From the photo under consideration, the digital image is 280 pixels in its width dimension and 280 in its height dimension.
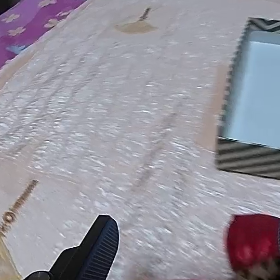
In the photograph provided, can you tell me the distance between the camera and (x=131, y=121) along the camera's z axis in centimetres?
29.1

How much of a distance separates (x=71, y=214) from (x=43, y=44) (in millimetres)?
320

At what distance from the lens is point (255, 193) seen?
21.0 cm

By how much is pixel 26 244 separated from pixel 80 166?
84mm

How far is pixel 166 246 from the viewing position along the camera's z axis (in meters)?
0.195

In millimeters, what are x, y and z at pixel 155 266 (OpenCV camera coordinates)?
(8, 84, 186)

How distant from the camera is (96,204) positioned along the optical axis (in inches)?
9.09

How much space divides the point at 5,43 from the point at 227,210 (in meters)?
0.487

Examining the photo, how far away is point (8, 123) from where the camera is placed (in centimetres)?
32.4

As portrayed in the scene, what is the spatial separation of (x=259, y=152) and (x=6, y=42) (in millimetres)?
492

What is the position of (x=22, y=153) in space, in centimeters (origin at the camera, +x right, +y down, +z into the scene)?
(-12.0, 1.3, 28.5)

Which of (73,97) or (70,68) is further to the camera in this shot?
(70,68)

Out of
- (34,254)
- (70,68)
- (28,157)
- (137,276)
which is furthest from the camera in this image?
(70,68)

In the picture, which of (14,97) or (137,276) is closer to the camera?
(137,276)

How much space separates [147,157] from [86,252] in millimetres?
166

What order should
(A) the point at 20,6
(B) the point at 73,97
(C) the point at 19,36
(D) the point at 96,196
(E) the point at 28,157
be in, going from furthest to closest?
(A) the point at 20,6
(C) the point at 19,36
(B) the point at 73,97
(E) the point at 28,157
(D) the point at 96,196

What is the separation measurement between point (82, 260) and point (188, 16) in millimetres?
442

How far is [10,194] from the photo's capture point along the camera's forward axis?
0.251m

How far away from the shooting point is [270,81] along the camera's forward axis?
11.72 inches

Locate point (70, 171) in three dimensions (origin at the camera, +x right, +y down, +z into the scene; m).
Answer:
(-0.063, 0.028, 0.259)

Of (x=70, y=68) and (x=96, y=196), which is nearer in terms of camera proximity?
(x=96, y=196)

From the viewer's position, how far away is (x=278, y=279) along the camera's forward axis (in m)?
0.118

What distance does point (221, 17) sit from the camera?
0.431m
